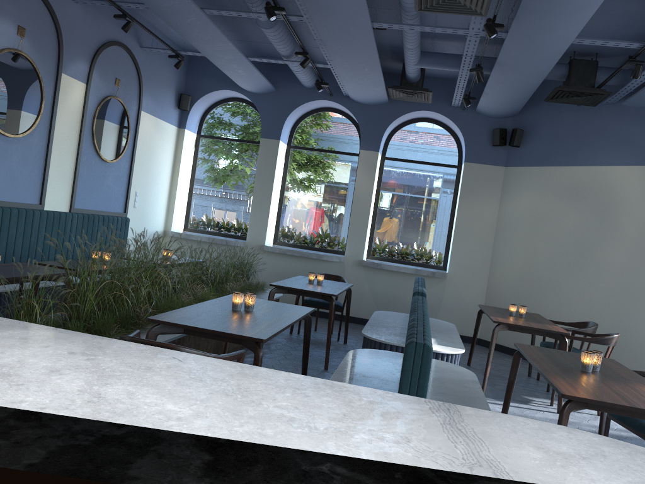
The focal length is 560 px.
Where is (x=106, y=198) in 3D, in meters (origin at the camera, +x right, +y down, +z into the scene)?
(-2.86, -0.58, 7.40)

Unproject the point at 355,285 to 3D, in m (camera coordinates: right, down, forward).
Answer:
(0.51, 0.68, 8.68)

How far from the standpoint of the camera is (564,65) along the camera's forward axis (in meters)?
6.67

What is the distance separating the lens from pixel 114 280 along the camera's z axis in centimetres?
380

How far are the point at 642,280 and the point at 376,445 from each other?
269 inches

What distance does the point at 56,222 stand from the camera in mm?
6337

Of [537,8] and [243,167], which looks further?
[243,167]

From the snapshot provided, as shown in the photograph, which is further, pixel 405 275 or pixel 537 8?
pixel 405 275

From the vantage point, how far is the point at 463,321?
8398mm

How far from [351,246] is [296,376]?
7617 millimetres

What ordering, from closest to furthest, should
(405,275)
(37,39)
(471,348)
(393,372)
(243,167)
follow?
(393,372) < (37,39) < (471,348) < (405,275) < (243,167)

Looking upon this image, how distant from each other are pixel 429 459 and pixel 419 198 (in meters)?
8.41

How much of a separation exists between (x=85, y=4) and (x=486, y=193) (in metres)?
5.87

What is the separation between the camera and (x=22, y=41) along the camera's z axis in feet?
18.1

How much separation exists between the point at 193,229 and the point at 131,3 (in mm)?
4339

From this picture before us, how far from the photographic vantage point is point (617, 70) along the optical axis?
5826mm

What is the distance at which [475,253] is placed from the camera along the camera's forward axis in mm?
8369

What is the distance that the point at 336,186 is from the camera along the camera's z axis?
30.3 ft

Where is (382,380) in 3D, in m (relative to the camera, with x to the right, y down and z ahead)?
(0.40, 0.92, 3.70)

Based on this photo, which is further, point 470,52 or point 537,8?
point 470,52

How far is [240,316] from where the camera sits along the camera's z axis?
3.62 m

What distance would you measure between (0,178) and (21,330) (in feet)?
16.9

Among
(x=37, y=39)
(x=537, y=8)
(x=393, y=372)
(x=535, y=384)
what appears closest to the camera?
(x=393, y=372)
